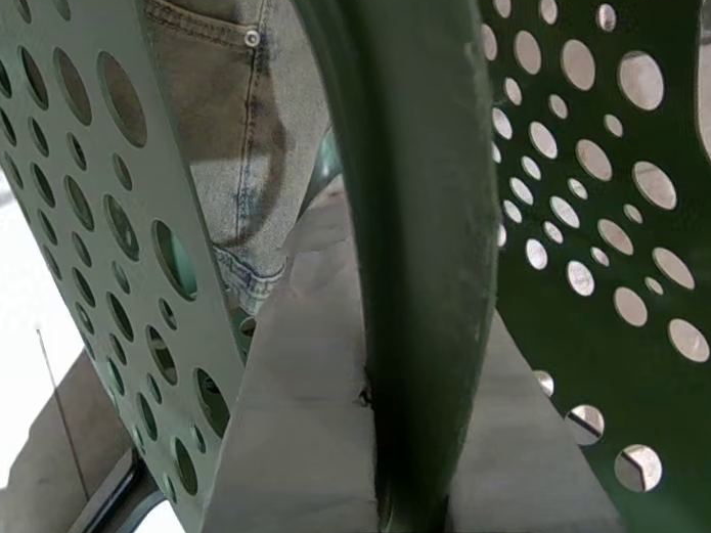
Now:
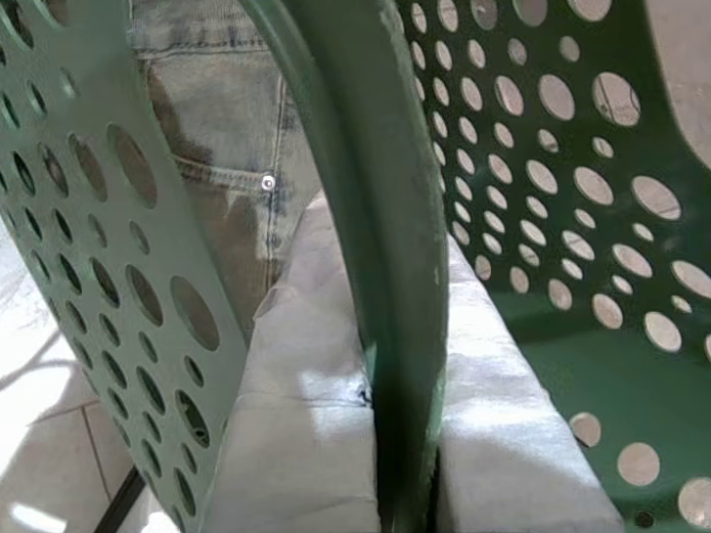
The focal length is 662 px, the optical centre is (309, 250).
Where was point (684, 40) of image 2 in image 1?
out of view
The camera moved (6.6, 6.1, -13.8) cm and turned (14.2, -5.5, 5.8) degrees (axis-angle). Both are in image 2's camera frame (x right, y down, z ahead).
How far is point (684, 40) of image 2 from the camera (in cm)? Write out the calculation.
Same point in image 1: out of view, so can't triangulate
Depth ≈ 98.7 cm
